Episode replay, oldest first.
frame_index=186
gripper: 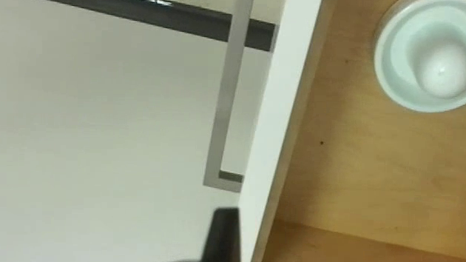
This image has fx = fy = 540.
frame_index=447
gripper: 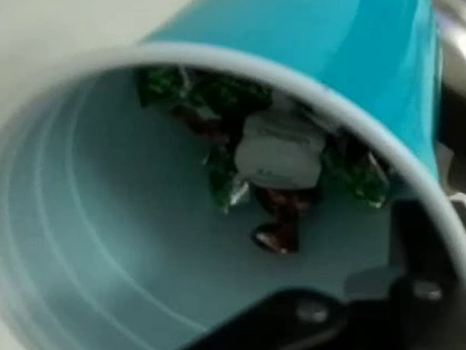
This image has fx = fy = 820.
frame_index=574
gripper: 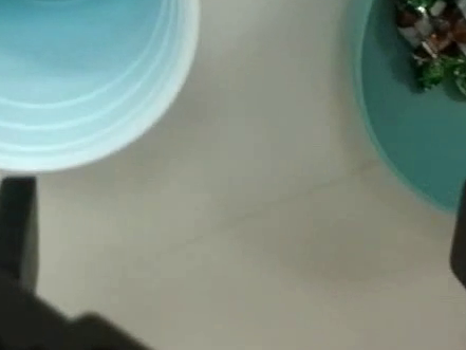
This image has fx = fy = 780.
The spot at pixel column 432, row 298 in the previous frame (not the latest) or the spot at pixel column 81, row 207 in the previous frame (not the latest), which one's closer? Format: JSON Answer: {"value": "spot at pixel column 432, row 298 in the previous frame (not the latest)"}
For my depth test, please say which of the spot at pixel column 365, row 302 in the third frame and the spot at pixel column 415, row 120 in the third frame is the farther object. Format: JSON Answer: {"value": "spot at pixel column 365, row 302 in the third frame"}
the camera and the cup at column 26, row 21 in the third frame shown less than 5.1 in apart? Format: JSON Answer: {"value": false}
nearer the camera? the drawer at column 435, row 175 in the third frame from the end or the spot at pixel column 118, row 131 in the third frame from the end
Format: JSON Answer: {"value": "drawer at column 435, row 175 in the third frame from the end"}
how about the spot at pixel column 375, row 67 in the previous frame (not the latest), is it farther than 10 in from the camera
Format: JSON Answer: {"value": false}
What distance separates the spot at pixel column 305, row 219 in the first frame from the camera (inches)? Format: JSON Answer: {"value_in": 21.3}
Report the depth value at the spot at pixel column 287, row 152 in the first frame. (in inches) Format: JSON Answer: {"value_in": 14.7}
